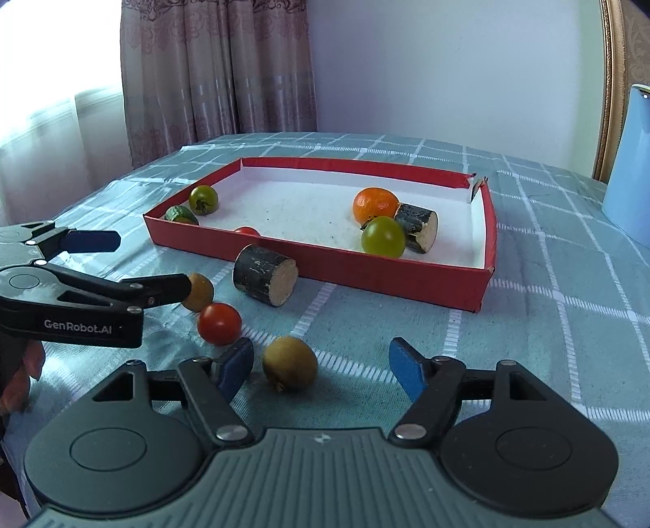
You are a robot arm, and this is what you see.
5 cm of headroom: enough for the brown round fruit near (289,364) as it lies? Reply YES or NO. YES.
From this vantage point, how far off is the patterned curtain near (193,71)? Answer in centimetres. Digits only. 80.5
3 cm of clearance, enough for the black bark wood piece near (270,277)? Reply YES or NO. NO.
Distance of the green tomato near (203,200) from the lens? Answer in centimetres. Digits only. 31.9
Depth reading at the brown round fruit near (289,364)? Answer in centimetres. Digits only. 14.1
